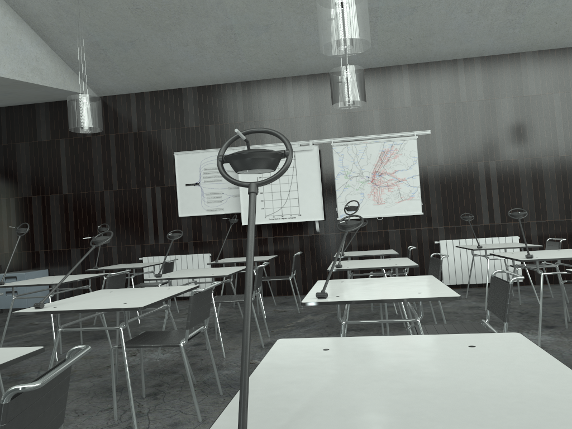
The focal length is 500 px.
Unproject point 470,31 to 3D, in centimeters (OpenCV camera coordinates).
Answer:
(243, -242, 654)

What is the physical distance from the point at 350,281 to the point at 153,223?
5.24 metres

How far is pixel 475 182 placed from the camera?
6954 mm

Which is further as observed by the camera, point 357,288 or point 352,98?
point 352,98

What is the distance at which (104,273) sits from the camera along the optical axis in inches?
195

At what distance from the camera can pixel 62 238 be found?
25.6 ft

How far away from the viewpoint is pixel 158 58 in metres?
6.96

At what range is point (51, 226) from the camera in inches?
309

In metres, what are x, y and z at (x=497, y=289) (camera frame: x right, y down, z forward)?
(1.09, 0.38, 2.54)

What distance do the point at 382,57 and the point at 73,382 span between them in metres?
5.69

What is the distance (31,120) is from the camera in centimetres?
796

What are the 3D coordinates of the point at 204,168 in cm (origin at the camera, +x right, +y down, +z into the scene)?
(-123, -69, 748)

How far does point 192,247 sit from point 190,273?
3.24m

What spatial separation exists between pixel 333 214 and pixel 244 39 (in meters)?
2.72

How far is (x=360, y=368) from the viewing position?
116cm

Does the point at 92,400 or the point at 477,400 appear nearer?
the point at 477,400

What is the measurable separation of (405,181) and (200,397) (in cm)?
480

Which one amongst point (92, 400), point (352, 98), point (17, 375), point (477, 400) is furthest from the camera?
point (352, 98)

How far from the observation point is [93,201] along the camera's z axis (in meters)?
7.75

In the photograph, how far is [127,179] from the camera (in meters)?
7.68

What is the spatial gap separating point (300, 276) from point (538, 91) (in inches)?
166

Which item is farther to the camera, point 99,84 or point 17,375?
point 99,84

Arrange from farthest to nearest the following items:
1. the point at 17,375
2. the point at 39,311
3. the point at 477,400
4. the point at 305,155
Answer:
1. the point at 305,155
2. the point at 17,375
3. the point at 39,311
4. the point at 477,400
